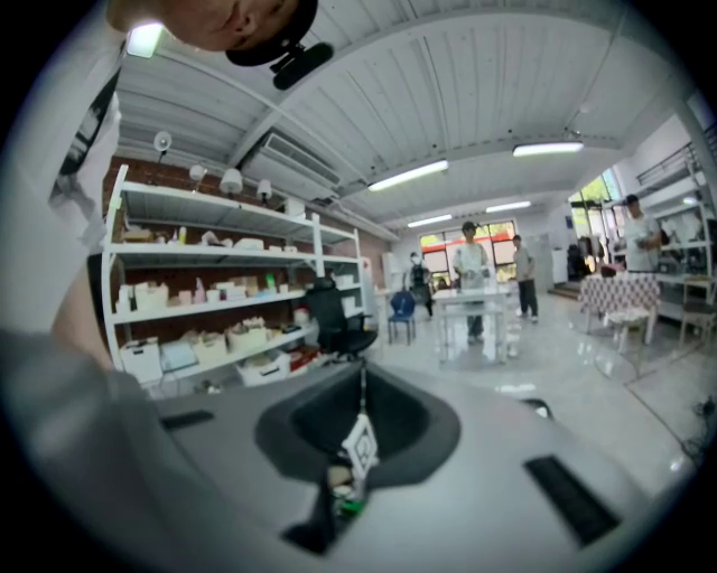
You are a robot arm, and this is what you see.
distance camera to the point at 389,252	587.8cm.
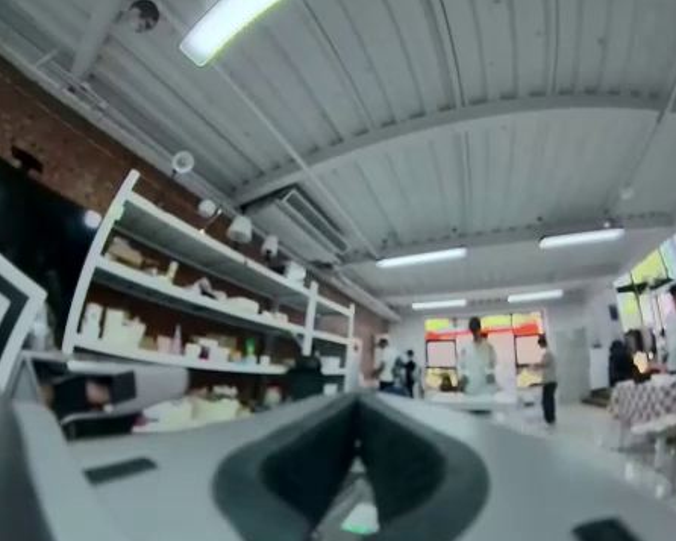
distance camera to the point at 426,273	417.3cm.
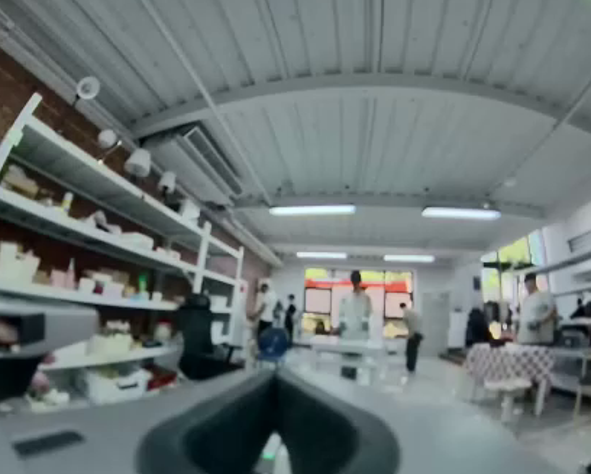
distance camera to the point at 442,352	508.4cm.
